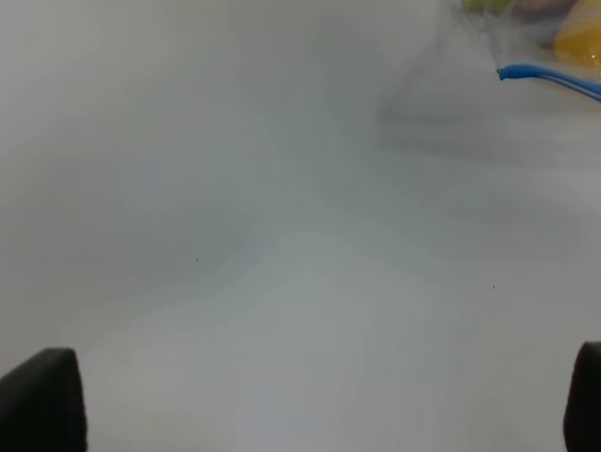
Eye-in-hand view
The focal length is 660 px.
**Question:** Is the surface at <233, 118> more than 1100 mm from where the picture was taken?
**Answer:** nope

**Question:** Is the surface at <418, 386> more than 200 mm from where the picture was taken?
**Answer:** yep

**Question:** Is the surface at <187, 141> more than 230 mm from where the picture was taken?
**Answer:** yep

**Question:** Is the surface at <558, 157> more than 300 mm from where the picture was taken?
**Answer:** yep

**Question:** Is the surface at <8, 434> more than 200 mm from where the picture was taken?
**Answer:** nope

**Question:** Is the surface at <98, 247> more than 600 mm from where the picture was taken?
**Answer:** nope

